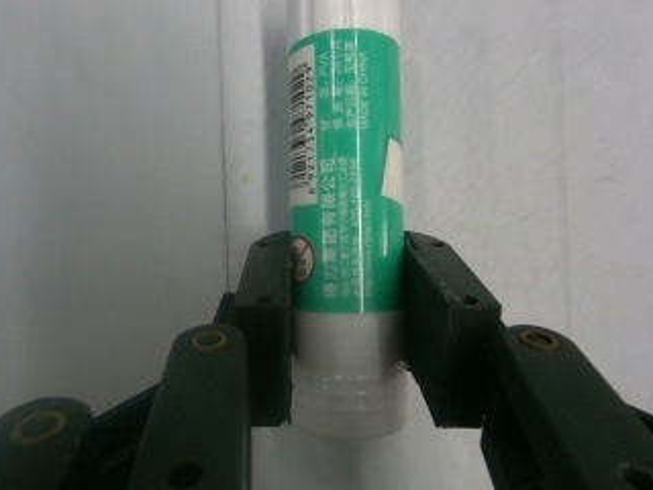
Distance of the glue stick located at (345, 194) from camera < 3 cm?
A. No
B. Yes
A
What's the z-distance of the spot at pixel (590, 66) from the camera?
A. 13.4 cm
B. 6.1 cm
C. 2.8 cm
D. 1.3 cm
A
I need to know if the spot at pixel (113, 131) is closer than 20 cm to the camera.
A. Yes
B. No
A
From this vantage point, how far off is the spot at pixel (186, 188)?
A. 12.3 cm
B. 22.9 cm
A
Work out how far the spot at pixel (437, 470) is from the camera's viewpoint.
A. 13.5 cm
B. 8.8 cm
A
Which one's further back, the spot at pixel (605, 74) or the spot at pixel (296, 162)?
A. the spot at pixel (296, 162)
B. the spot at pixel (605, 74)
B
